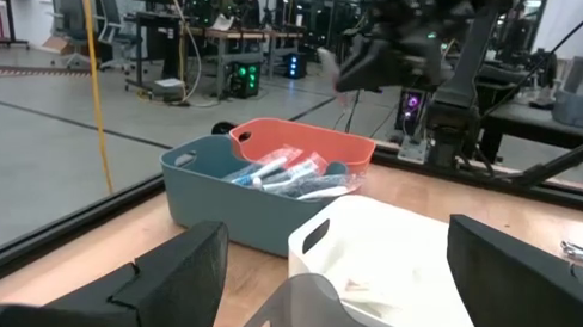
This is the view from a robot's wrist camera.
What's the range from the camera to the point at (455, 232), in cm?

It's roughly 10.0 centimeters from the lens.

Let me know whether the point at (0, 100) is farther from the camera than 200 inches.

no

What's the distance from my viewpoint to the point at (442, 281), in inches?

Around 14.5 inches.

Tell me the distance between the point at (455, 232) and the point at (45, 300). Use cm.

They're about 34.4 centimeters apart.

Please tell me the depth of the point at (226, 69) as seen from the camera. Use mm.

It's about 4500 millimeters away.

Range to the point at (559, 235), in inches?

Close to 21.5 inches.

